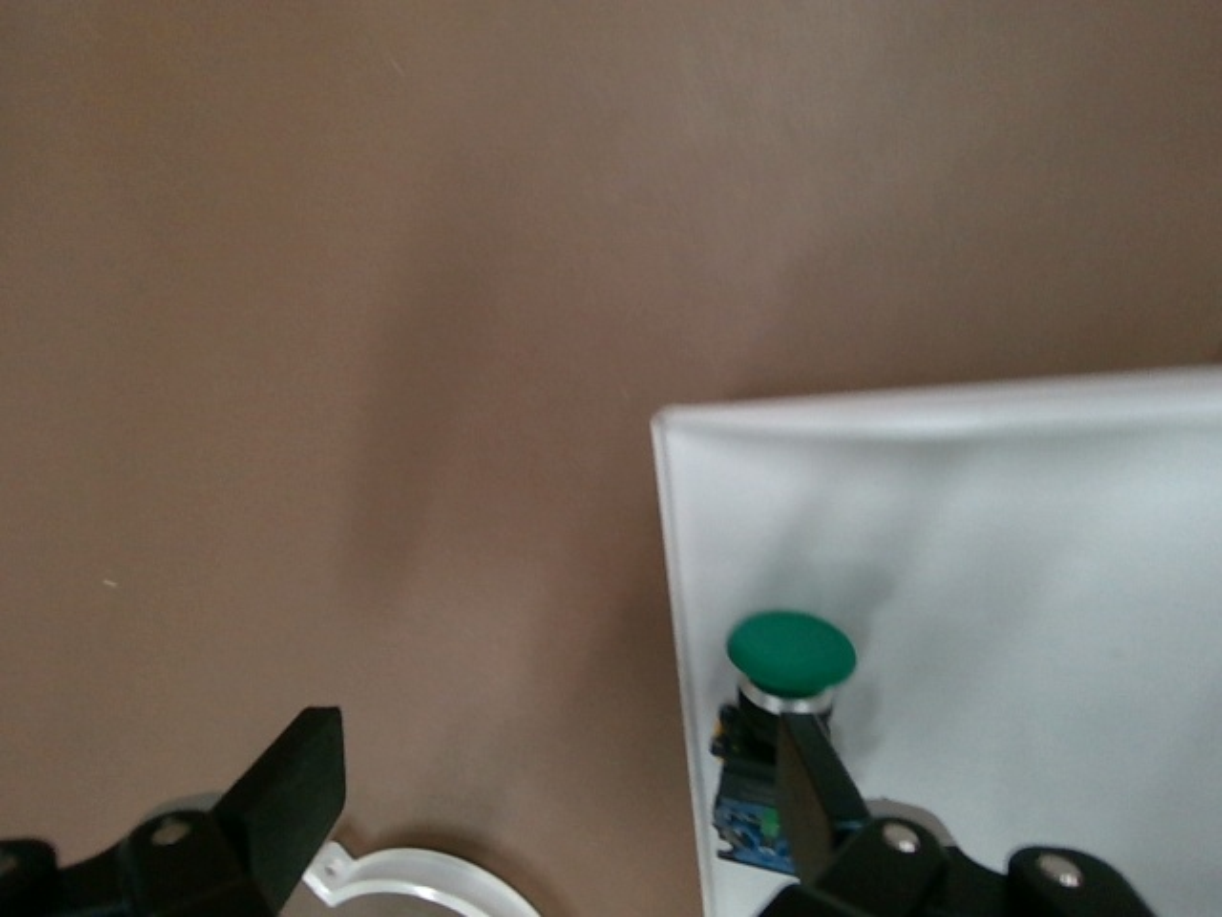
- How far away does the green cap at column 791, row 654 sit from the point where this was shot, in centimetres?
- Around 27.3 centimetres.
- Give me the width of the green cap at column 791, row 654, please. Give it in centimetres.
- 4.0 centimetres wide.
